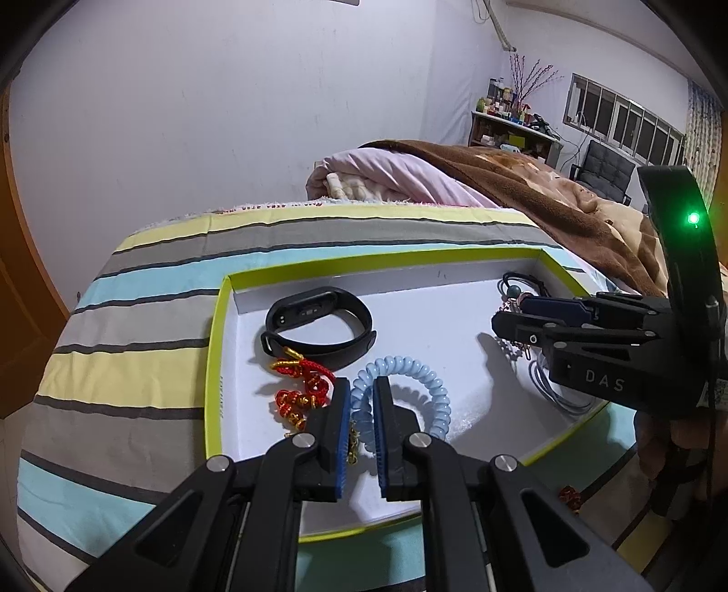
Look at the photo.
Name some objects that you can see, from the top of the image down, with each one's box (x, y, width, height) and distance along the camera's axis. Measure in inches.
1. white green shallow box: [205, 247, 398, 294]; 7.8 in
2. black fitness band: [261, 286, 115, 84]; 6.6 in
3. small red beaded ornament: [270, 347, 65, 84]; 5.5 in
4. light blue coil hair tie: [351, 356, 100, 97]; 5.1 in

